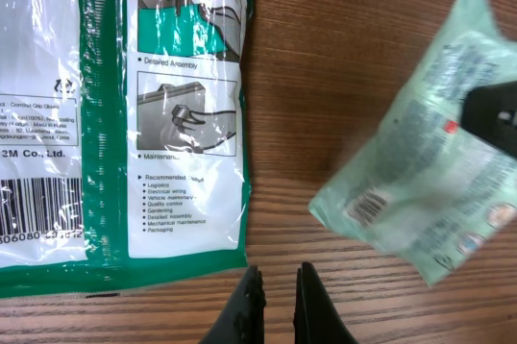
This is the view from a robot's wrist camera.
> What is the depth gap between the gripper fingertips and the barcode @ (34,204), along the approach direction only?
The barcode @ (34,204): 2.0 inches.
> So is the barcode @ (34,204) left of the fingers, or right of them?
left
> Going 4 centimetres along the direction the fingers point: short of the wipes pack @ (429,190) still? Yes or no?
Yes.
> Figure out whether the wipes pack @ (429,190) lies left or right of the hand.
The wipes pack @ (429,190)? right.
